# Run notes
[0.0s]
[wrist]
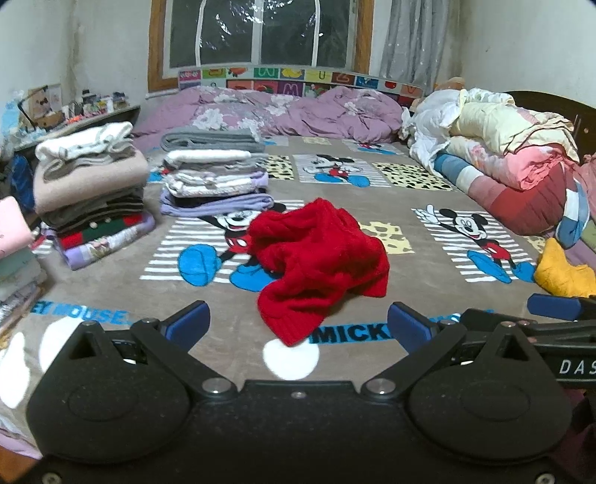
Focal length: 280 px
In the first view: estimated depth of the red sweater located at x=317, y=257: 33.1 cm.
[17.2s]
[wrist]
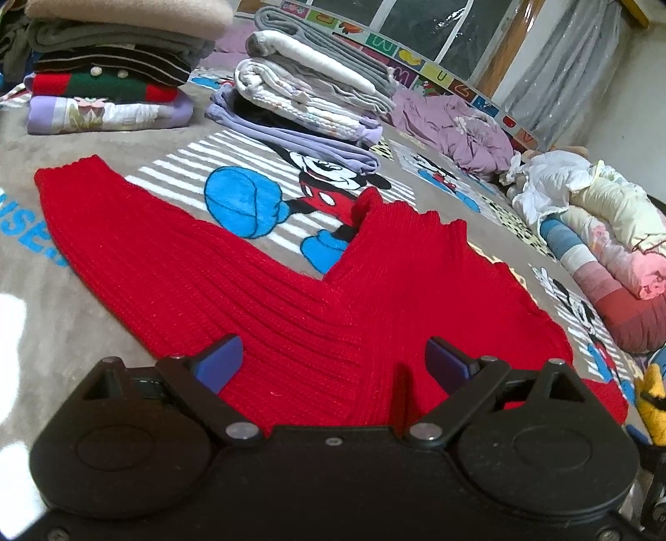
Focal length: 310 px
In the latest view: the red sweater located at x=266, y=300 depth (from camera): 16.1 cm.
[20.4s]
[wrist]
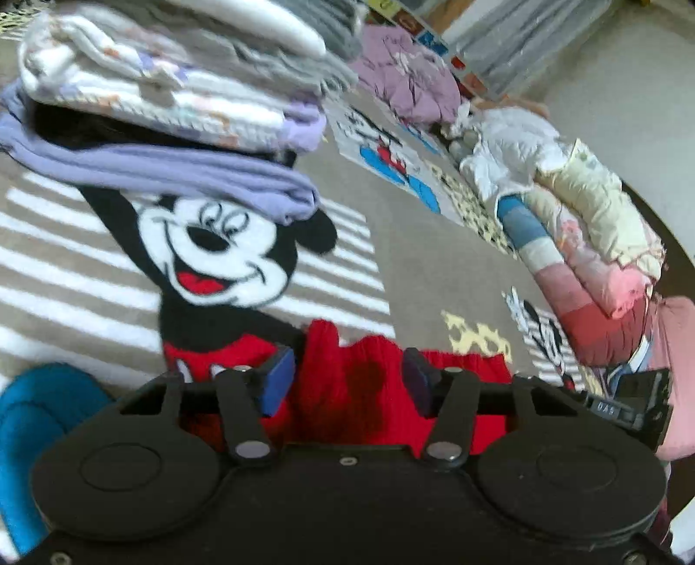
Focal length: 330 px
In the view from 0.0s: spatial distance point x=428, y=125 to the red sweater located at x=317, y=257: 109.9 cm.
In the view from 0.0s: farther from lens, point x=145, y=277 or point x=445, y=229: Point x=445, y=229.
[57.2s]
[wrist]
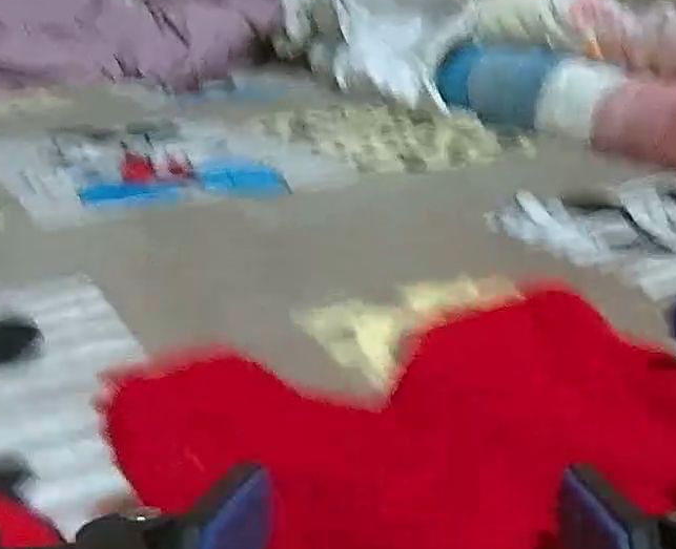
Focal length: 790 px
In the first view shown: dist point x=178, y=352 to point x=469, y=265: 58.9 cm.
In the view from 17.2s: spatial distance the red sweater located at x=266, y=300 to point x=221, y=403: 9.4 cm.
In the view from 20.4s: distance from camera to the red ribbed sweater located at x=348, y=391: 16.2 cm.
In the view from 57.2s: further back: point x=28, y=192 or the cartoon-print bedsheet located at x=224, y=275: Point x=28, y=192.
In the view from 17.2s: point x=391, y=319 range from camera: 19.5 cm.
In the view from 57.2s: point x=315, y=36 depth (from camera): 135.2 cm.
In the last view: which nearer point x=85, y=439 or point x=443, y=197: Point x=85, y=439.
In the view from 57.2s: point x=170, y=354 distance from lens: 36.4 cm.
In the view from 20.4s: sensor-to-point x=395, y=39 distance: 108.5 cm.
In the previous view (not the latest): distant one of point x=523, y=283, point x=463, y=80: Point x=463, y=80.
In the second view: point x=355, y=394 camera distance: 14.2 cm.
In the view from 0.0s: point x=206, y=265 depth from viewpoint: 45.7 cm.
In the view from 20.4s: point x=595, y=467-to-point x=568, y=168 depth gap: 69.1 cm.
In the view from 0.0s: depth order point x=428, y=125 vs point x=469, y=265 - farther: Point x=428, y=125.
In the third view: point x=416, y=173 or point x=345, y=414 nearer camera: Point x=345, y=414.
